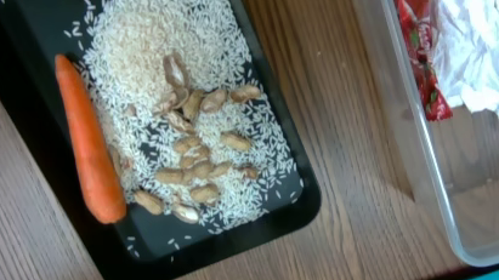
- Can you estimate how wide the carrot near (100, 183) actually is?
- roughly 22 millimetres
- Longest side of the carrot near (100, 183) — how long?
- I'd put the carrot near (100, 183) at 134 millimetres.
